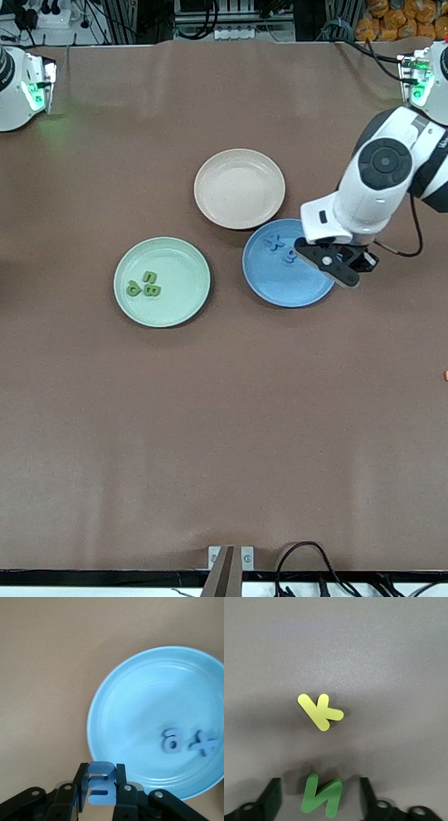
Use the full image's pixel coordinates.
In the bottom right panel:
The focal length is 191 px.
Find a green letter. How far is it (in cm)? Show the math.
Pixel: (322, 795)
Endpoints: (304, 791), (340, 799)
Size in the image = sqrt((340 - 304)^2 + (799 - 791)^2) = 37 px
Physical size: about 2.9 cm
Depth = focal length * physical size / size in the image = 191 * 2.9 / 37 = 15.0 cm
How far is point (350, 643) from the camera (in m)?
0.147
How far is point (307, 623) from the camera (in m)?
0.145
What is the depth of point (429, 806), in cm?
16.4
